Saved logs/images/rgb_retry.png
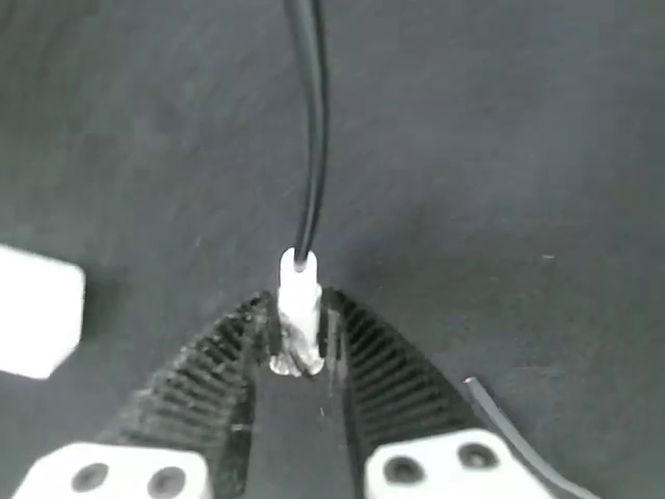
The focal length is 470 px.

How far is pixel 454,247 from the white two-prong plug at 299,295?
About 2.4 inches.

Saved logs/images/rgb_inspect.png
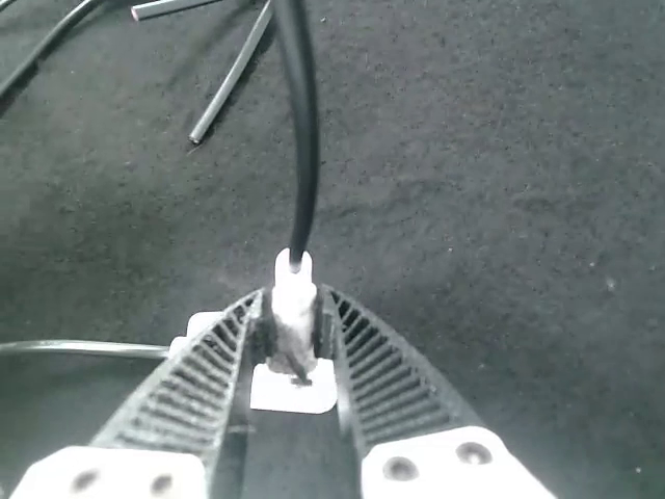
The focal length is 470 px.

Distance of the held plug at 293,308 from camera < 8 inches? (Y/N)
Y

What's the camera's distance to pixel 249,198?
Around 6.9 inches.

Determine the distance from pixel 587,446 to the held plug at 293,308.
Around 3.9 inches, point to point.

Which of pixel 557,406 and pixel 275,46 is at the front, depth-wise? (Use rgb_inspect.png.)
Pixel 557,406 is in front.

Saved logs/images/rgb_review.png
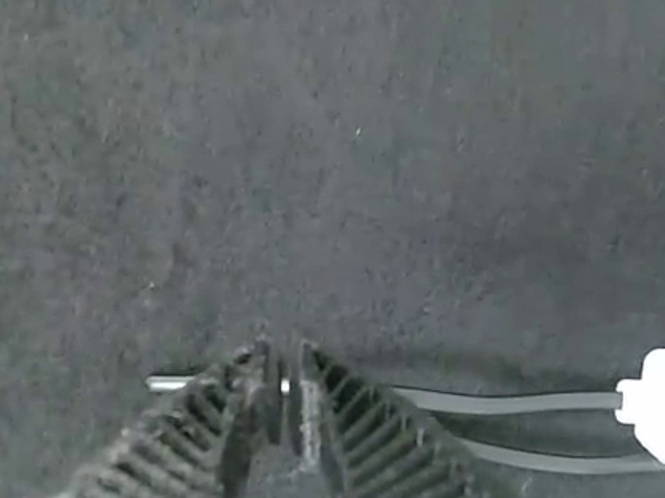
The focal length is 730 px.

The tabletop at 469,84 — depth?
It's 7.4 inches away.

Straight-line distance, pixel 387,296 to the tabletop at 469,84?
Somewhere around 2.3 inches.

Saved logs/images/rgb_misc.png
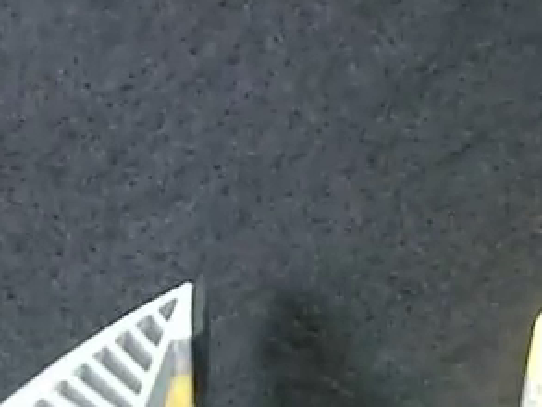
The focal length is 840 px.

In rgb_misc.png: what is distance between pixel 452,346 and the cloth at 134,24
2.9 inches

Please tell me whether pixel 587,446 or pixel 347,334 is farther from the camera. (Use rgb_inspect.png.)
Pixel 587,446.

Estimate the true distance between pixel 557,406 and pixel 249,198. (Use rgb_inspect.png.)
About 4.9 inches apart.

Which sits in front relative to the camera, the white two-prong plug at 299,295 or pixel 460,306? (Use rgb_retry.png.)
Should be the white two-prong plug at 299,295.

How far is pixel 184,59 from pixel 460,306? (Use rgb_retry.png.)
Estimated: 4.8 inches.

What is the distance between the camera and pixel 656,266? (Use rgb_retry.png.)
6.5 inches from the camera.

